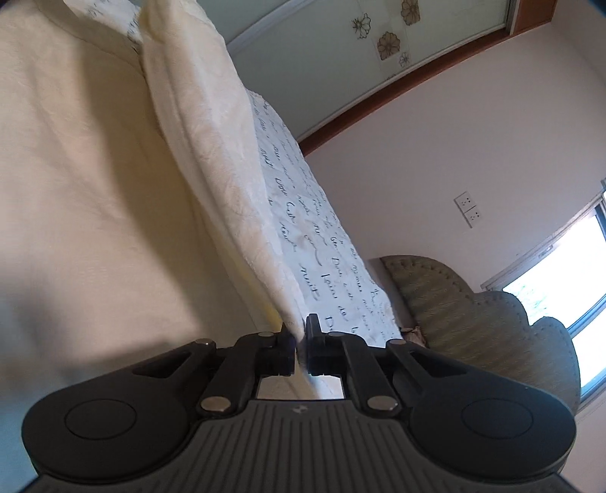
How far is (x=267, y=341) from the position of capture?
0.314ft

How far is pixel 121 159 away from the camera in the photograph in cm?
13.4

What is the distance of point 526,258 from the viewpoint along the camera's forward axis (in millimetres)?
1129

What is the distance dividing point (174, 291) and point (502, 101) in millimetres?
1817

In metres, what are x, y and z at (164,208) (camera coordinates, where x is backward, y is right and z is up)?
(-0.147, -0.078, 0.027)

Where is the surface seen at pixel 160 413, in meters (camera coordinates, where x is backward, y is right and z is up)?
(-0.049, -0.031, -0.034)

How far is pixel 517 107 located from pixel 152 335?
6.094ft

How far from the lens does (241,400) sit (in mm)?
57

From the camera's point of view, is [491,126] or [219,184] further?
[491,126]

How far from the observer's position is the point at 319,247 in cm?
40.8

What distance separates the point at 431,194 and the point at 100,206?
1462mm

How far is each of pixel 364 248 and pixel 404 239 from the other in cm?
21.1

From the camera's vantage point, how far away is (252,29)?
0.694m

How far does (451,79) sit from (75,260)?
6.016ft

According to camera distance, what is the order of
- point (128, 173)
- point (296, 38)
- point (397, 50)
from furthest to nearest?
point (397, 50), point (296, 38), point (128, 173)

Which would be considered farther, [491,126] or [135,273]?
[491,126]

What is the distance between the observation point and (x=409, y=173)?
136.9 centimetres

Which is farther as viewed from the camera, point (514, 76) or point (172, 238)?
point (514, 76)

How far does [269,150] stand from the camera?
447 mm

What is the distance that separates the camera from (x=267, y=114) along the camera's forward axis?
22.92 inches

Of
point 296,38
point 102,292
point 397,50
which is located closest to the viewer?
point 102,292

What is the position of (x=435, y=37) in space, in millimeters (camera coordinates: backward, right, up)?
(-1037, 704, 1143)

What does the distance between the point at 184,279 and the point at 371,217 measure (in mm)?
1388
